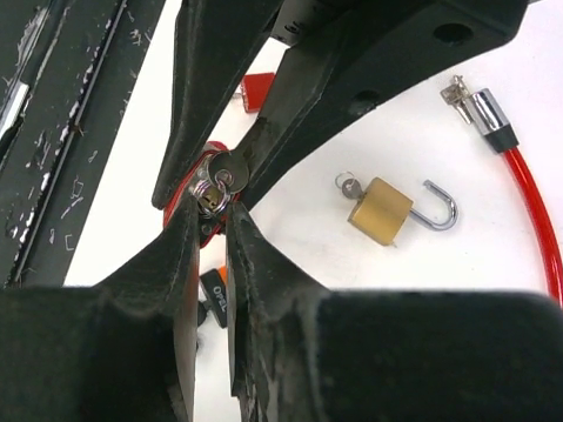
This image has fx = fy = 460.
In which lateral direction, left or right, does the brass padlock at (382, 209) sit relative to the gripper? That's right.
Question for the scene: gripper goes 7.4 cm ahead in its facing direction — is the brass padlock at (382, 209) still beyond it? Yes.
